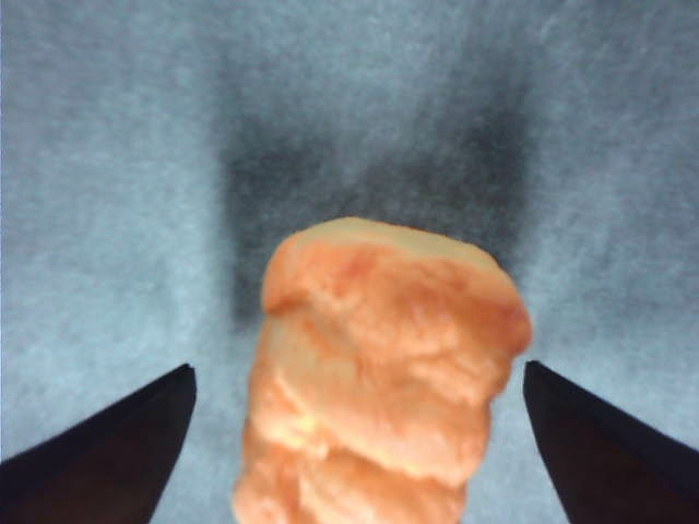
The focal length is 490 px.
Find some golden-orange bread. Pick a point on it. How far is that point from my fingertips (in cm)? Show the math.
Where the fingertips would meet: at (362, 378), depth ≈ 12.3 cm
Golden-orange bread: at (397, 326), depth ≈ 8.8 cm
Ahead = object depth - fingertip depth = 8.8 - 12.3 = -3.5 cm
Right of the fingertips ≈ 0.6 cm
Down from the fingertips ≈ -1.8 cm
Total distance = sqrt(ahead^2 + right^2 + down^2) = sqrt((-3.5)^2 + 0.6^2 + (-1.8)^2) = 4.0 cm
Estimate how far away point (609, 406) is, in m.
0.096
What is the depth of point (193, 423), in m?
0.151
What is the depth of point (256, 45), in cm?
11.7
